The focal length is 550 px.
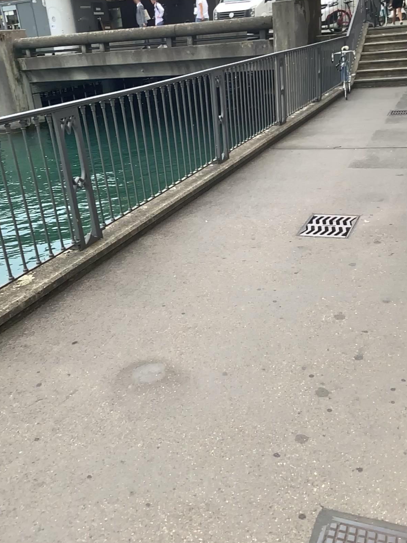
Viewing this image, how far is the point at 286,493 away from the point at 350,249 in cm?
227

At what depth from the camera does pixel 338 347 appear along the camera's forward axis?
2.73 meters

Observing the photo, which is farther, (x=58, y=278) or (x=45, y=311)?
(x=58, y=278)

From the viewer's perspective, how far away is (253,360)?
8.86 ft

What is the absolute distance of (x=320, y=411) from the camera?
7.55ft

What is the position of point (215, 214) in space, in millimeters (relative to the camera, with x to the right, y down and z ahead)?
(104, -515, 4875)

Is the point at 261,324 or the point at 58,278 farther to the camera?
the point at 58,278

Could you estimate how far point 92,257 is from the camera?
13.5 feet

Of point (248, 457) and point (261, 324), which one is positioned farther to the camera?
point (261, 324)

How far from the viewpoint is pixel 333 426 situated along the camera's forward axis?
2.21 metres

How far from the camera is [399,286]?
3.24 metres

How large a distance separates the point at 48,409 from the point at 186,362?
0.68 metres

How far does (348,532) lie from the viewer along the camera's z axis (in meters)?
1.76

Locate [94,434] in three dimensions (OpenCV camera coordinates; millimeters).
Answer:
(-450, 675, 2313)

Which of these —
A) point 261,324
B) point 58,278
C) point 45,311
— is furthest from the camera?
point 58,278

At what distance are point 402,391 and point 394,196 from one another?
2.88 metres

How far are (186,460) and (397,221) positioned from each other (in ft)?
9.42

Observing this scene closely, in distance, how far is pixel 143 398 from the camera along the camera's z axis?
250 cm

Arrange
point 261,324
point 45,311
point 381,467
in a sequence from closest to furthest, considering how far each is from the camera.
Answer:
point 381,467
point 261,324
point 45,311

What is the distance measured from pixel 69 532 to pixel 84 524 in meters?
0.05

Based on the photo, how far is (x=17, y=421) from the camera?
245 cm

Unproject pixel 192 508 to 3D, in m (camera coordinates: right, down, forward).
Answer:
(-0.04, 0.81, 1.91)

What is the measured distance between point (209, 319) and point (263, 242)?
1218 mm
